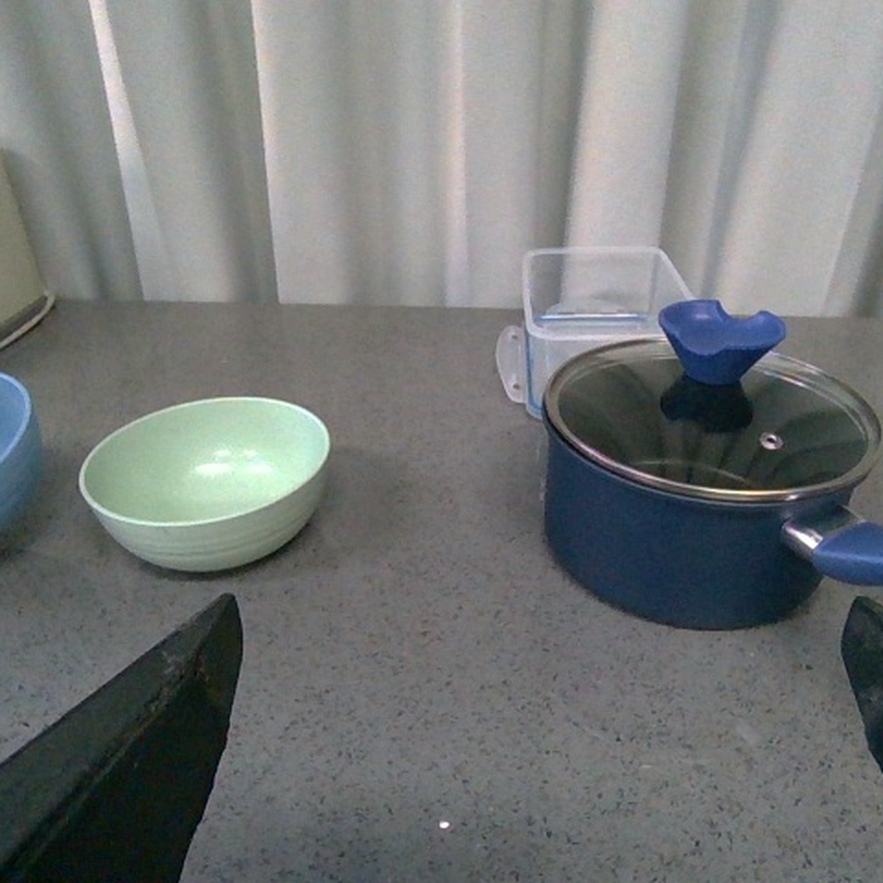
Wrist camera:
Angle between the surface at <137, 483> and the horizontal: 67 deg
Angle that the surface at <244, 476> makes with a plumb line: 55 deg
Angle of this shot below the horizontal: 30 deg
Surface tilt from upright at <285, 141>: 9 deg
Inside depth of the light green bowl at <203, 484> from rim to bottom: 5.3 centimetres
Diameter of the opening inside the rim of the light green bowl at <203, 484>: 12.5 centimetres
